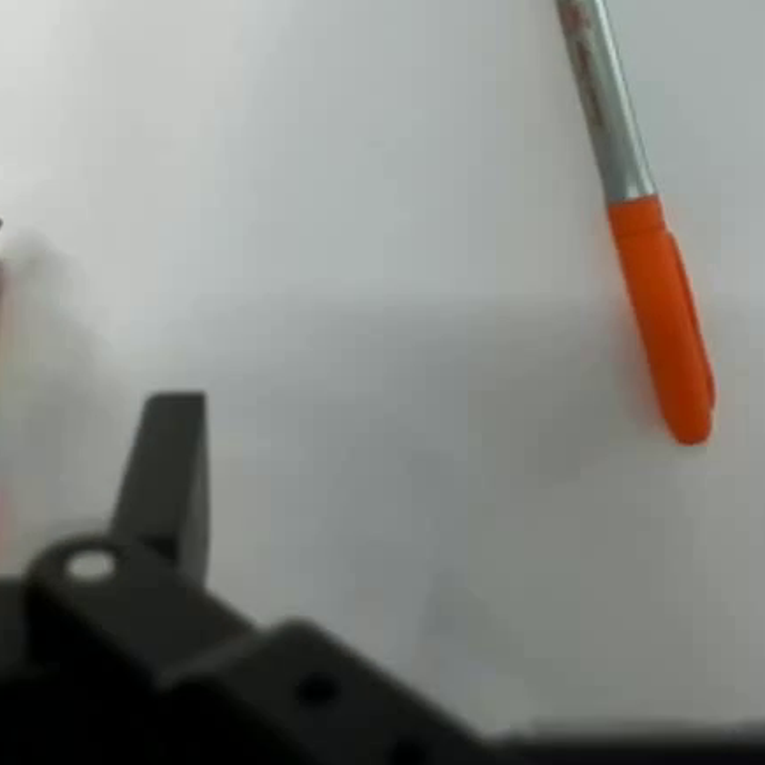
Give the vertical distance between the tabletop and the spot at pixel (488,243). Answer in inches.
about 0.0 inches
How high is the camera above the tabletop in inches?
about 12.3 inches
